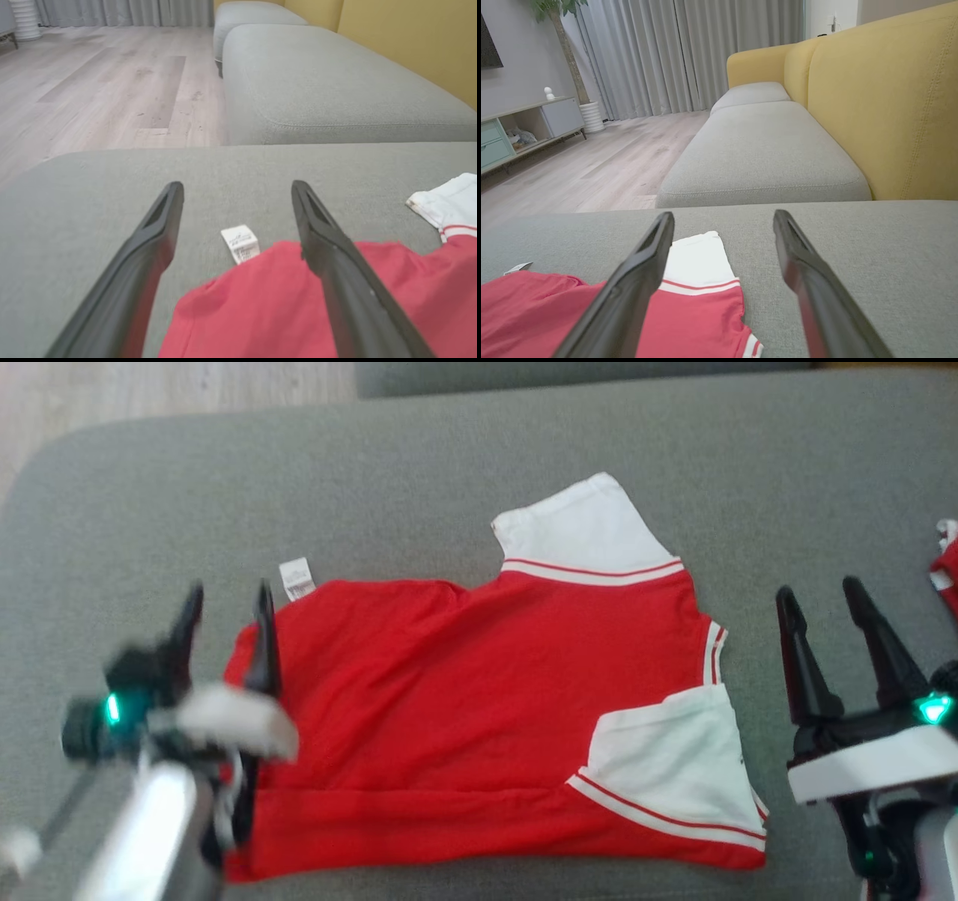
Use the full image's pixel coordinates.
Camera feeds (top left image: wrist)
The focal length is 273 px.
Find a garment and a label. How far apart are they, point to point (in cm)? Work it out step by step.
Garment: pixel (466, 297), depth: about 19.9 cm
Label: pixel (240, 242), depth: about 24.6 cm
Gap across the image: about 17.4 cm
Depth gap = 24.6 - 19.9 = 4.7 cm
Distance = sqrt(gap across the image^2 + depth gap^2) = sqrt(17.4^2 + 4.7^2) = 18.0 cm
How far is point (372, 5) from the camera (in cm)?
112.3
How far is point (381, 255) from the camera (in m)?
0.218
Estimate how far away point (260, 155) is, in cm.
38.2
